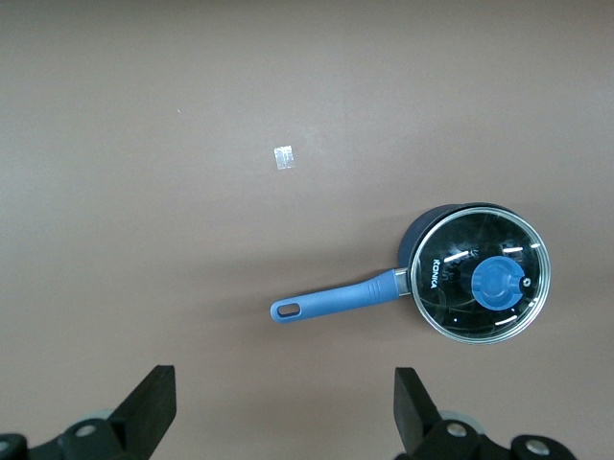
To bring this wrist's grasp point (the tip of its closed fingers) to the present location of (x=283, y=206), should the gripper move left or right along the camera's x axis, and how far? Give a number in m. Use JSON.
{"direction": "left", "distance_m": 0.027}

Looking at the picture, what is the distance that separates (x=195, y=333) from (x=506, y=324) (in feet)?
1.399

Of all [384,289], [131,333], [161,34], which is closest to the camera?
[384,289]

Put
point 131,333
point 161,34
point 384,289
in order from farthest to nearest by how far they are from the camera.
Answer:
point 131,333, point 161,34, point 384,289

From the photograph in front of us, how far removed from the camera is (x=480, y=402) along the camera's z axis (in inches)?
22.27

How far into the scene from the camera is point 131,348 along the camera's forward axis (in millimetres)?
554

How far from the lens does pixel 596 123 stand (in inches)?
20.48

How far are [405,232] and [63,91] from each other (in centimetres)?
51.9

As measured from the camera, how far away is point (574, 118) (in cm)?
51.9

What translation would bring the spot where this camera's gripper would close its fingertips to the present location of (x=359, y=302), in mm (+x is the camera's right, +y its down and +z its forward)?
(70, 21, 287)

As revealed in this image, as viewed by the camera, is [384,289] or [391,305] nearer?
[384,289]

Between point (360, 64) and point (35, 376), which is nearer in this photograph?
point (360, 64)

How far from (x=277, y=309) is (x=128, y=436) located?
340 millimetres

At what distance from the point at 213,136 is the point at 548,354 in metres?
0.591

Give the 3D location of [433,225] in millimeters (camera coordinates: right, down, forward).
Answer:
(150, -10, 454)

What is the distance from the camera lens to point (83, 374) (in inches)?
21.99

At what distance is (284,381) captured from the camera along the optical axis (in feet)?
1.839

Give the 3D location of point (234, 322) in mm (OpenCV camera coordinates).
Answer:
(-112, 131, 550)

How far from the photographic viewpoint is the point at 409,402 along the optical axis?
12.5 cm

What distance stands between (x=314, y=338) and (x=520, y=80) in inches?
18.53

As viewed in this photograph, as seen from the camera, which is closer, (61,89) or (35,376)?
(61,89)

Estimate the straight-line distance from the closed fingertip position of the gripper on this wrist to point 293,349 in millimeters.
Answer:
406

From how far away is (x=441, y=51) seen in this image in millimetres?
508

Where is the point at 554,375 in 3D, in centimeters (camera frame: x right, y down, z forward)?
(37.4, 21.5, 56.2)

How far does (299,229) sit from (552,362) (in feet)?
1.422

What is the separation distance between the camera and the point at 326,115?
518 mm

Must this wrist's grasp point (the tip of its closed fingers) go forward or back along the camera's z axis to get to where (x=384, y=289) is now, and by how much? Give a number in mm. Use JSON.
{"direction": "forward", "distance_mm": 295}
